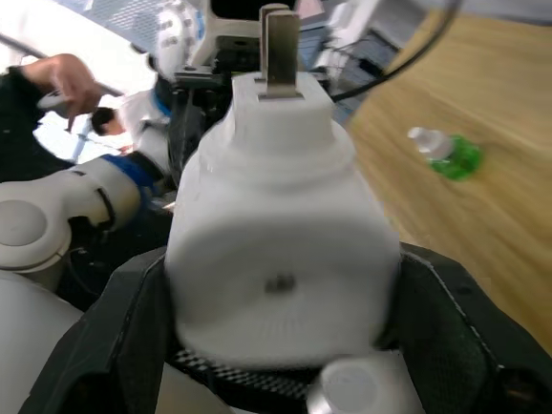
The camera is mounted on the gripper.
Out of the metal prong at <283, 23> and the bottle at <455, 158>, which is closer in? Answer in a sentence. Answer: That's the metal prong.
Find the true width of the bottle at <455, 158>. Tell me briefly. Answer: The bottle at <455, 158>: about 4.4 cm.
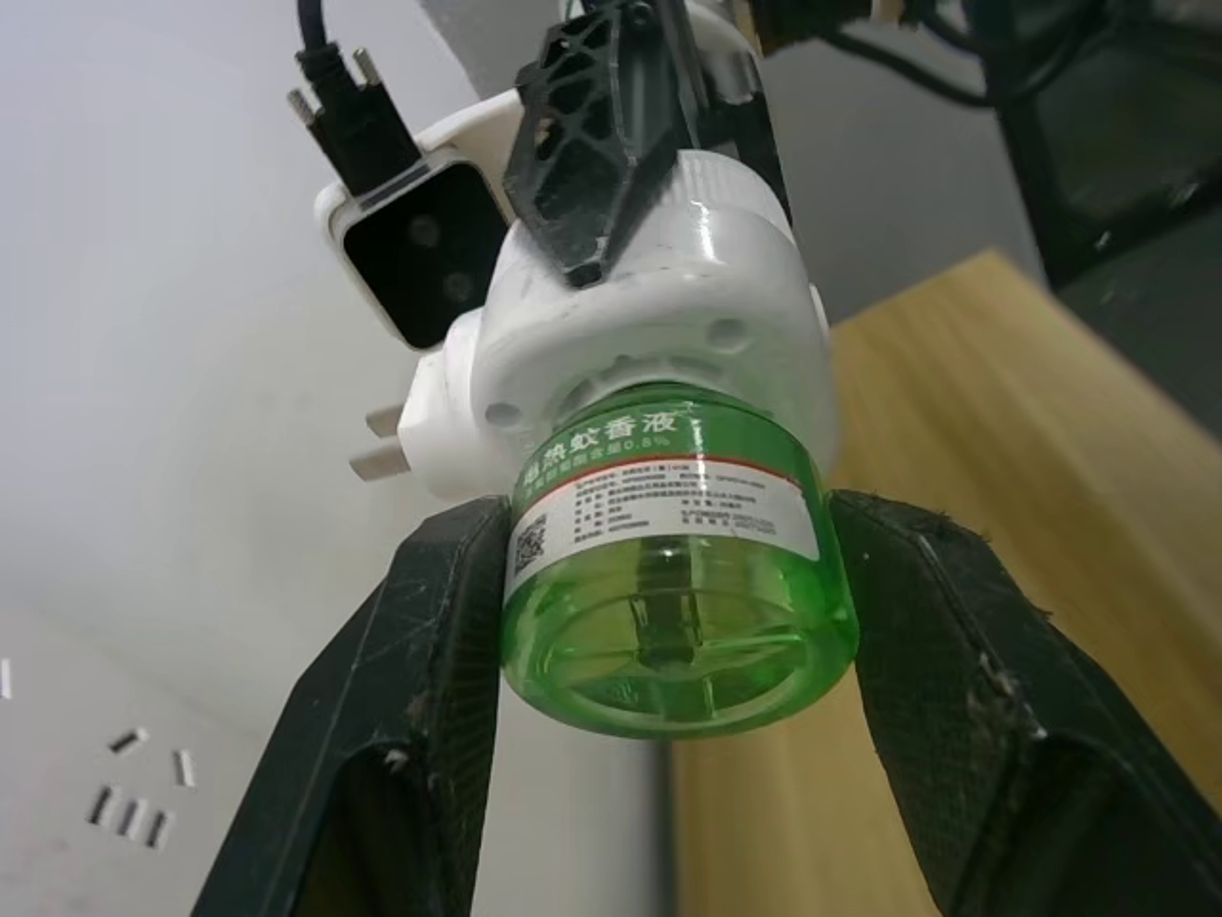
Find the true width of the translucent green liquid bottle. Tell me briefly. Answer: The translucent green liquid bottle: about 3.7 cm.
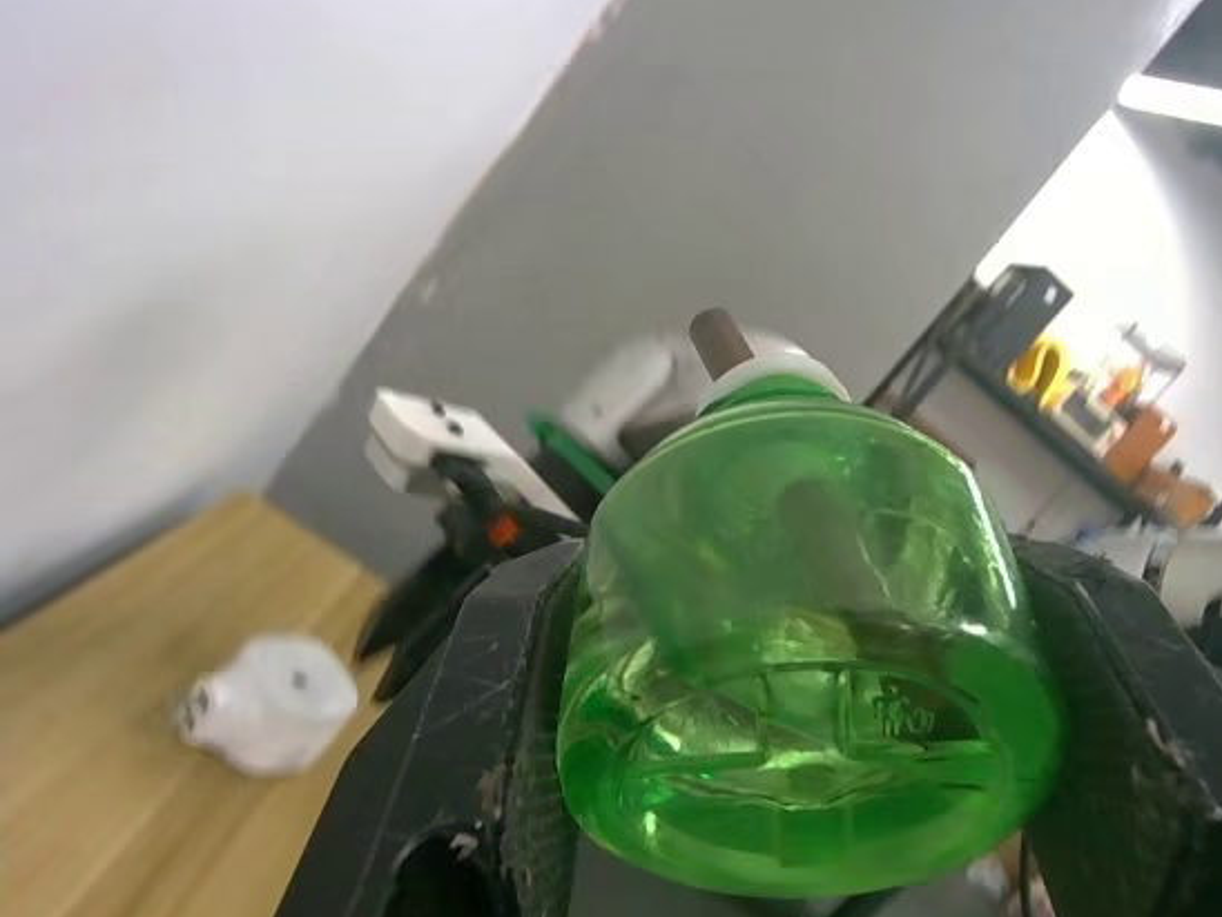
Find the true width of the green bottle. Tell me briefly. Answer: The green bottle: about 4.1 cm.
